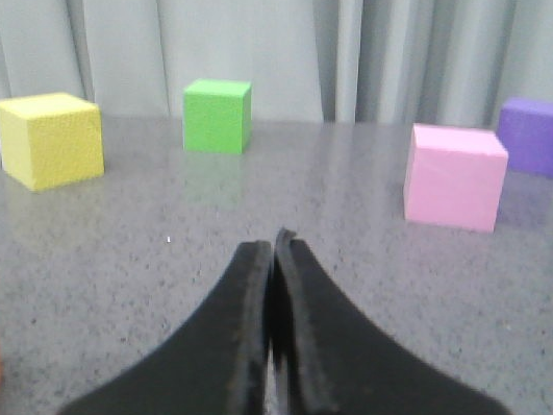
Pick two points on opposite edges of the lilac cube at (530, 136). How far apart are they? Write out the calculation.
True size: about 7.3 cm
Endpoints: (524, 171), (538, 101)
Size in pixels = sqrt((538 - 524)^2 + (171 - 101)^2) = 71 px
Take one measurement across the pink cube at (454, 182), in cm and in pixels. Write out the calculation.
True size: about 8.0 cm
Endpoints: (448, 225), (462, 128)
Size in pixels = sqrt((462 - 448)^2 + (225 - 128)^2) = 98 px
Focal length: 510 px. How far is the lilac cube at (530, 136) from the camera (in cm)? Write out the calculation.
Depth = focal length * true size / size in pixels = 510 * 7.3 / 71 = 52.4 cm
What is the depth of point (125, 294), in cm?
28.2
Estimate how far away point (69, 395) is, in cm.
21.3
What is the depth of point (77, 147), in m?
0.421
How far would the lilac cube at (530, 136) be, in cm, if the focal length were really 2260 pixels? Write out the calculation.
Depth = focal length * true size / size in pixels = 2260 * 7.3 / 71 = 232.4 cm
